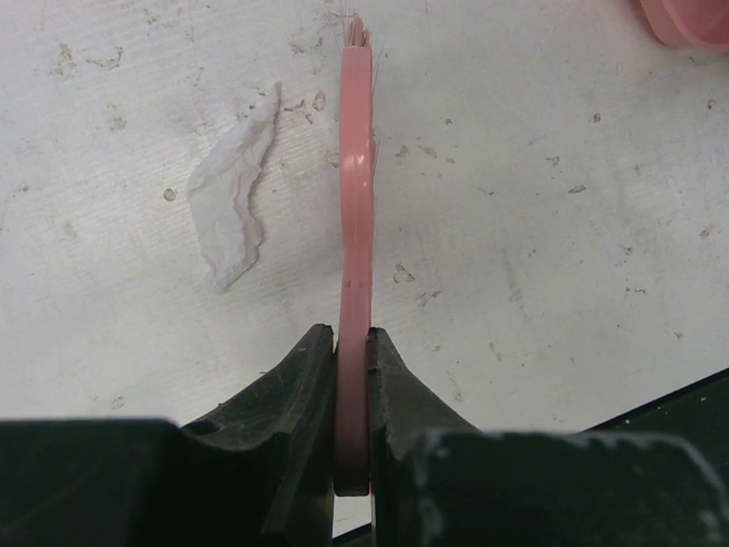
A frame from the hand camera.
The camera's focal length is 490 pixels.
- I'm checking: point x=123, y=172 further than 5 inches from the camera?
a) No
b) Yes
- b
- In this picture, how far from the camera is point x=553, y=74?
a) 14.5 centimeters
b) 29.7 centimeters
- b
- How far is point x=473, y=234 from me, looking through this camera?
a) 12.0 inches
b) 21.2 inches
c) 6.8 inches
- a
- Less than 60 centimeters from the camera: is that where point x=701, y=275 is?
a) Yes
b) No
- a
